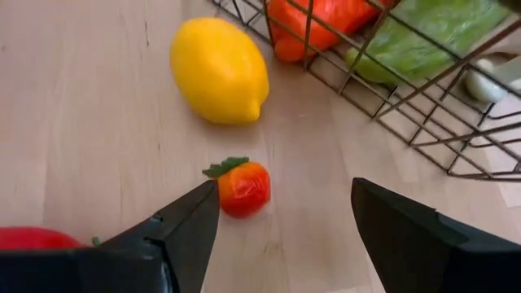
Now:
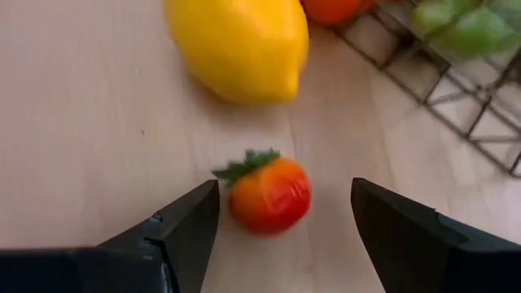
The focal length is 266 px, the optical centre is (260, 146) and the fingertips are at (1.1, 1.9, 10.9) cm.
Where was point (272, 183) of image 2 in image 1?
[237, 178]
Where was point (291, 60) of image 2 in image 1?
[252, 93]
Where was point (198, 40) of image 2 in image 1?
[188, 83]
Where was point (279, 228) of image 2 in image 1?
[245, 213]
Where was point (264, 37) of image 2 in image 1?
[231, 79]
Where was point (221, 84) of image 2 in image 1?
[206, 111]
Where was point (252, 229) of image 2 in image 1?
[226, 212]
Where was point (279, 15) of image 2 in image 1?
[241, 64]
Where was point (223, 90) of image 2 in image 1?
[209, 116]
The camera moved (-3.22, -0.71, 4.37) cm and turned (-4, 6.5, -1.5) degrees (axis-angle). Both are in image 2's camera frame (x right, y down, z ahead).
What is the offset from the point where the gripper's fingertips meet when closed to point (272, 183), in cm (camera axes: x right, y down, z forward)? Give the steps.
In image 1: (237, 178)
Lens distortion: small
With the camera's turn undone = (237, 178) rotated by (4, -6.5, 1.5) degrees = (206, 159)
Shift in x = 206 − 272 = -66 px
Pixels from centre = 206 − 260 = -54 px
Depth = (focal length × move right − pixels from centre × move ahead) ÷ shift = (266 × (-3.22) − (-54) × 4.37) ÷ (-66) = (-856.52 − (-235.98)) ÷ (-66) = -620.54 ÷ (-66) = 9.4 cm
Right of the camera = (x − centre x) × depth ÷ focal length = (272 − 260) × 9.4 ÷ 266 = 0.4 cm
Down from the camera = (y − centre y) × depth ÷ focal length = (183 − 146) × 9.4 ÷ 266 = 1.3 cm
From the fingertips = (right, down, depth) − fingertips = (0.4, 1.3, 9.4) − (1.1, 1.9, 10.9) = (-0.7, -0.6, -1.5) cm
Between the fingers? maybe
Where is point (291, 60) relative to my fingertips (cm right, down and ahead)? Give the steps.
In image 1: (252, 93)
Lens distortion: small
With the camera's turn undone = (252, 93) rotated by (4, -6.5, 1.5) degrees = (223, 72)
Shift in x = 223 − 291 = -68 px
Pixels from centre = 223 − 260 = -37 px
Depth = (focal length × move right − pixels from centre × move ahead) ÷ shift = (266 × (-3.22) − (-37) × 4.37) ÷ (-68) = (-856.52 − (-161.69)) ÷ (-68) = -694.83 ÷ (-68) = 10.2 cm
Right of the camera = (x − centre x) × depth ÷ focal length = (291 − 260) × 10.2 ÷ 266 = 1.2 cm
Down from the camera = (y − centre y) × depth ÷ focal length = (60 − 146) × 10.2 ÷ 266 = -3.3 cm
From the fingertips = (right, down, depth) − fingertips = (1.2, -3.3, 10.2) − (1.1, 1.9, 10.9) = (0.1, -5.2, -0.7) cm
Between the fingers? no
